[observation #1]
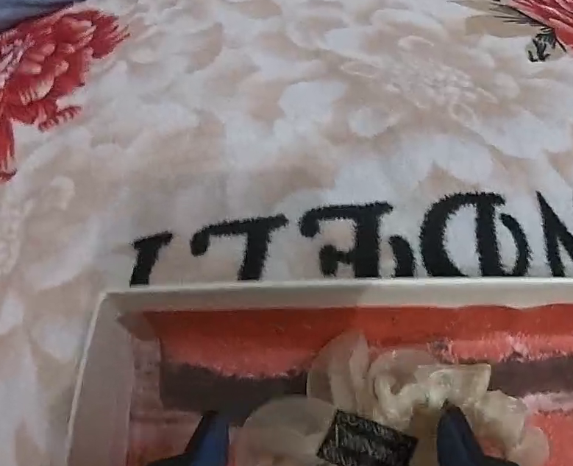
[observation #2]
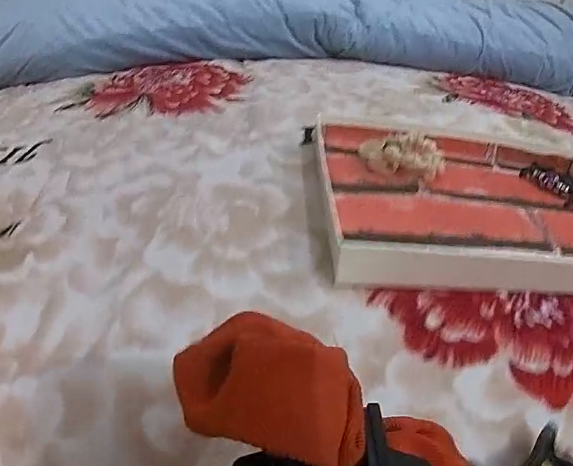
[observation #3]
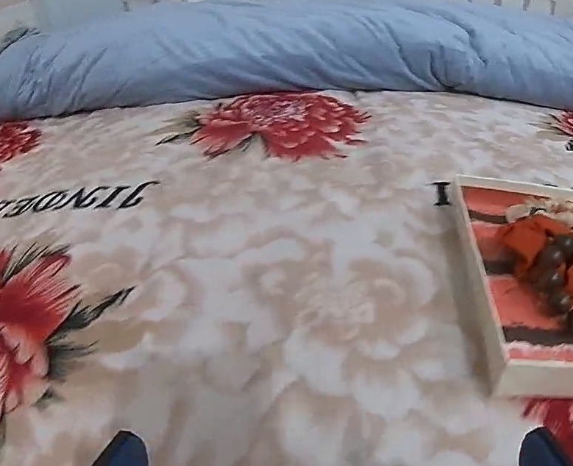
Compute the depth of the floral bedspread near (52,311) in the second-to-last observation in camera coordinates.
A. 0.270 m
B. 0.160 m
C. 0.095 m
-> A. 0.270 m
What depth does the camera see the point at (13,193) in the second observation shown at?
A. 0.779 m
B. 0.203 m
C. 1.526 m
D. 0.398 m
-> D. 0.398 m
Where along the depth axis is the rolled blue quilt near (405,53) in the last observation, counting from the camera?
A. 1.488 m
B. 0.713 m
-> B. 0.713 m
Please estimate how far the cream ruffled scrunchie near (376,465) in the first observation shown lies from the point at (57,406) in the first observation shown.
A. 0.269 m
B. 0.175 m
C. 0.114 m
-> C. 0.114 m
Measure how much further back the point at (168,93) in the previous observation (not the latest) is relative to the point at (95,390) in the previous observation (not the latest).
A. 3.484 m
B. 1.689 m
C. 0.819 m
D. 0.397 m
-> D. 0.397 m
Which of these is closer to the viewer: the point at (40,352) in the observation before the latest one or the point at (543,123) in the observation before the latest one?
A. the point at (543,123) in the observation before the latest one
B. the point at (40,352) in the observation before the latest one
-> B. the point at (40,352) in the observation before the latest one
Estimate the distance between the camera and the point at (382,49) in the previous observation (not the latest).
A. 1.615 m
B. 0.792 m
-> B. 0.792 m
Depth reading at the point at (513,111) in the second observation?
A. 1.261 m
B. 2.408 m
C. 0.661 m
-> C. 0.661 m
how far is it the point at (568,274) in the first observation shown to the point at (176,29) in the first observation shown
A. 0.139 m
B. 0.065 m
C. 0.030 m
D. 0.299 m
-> D. 0.299 m
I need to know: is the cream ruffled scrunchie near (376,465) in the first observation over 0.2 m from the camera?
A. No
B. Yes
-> A. No
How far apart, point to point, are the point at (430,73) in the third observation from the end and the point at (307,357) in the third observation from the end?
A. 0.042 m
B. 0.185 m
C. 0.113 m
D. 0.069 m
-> B. 0.185 m
